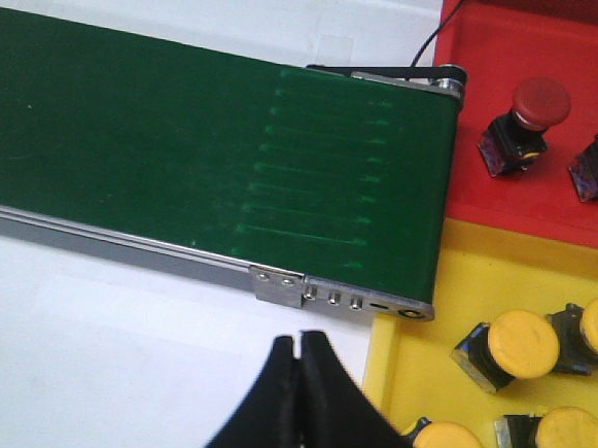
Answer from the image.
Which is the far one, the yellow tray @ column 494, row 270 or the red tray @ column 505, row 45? red tray
